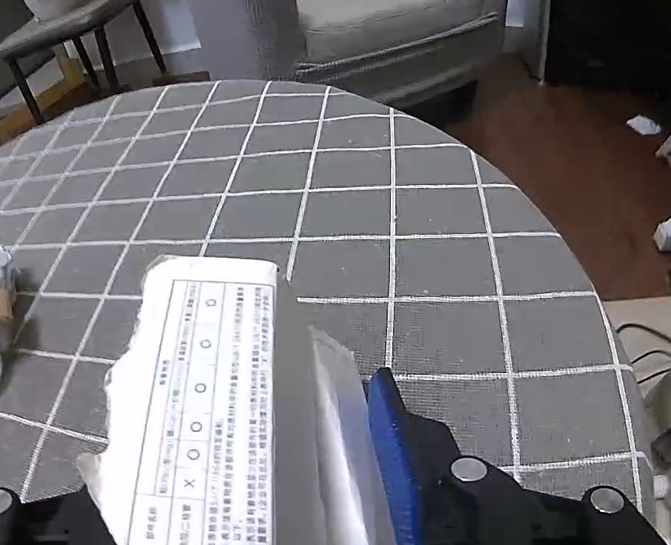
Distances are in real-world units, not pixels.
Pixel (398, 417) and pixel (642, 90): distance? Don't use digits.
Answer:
one hundred fifty-eight centimetres
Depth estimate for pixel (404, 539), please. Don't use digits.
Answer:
eight centimetres
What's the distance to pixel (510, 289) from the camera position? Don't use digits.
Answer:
seventeen centimetres
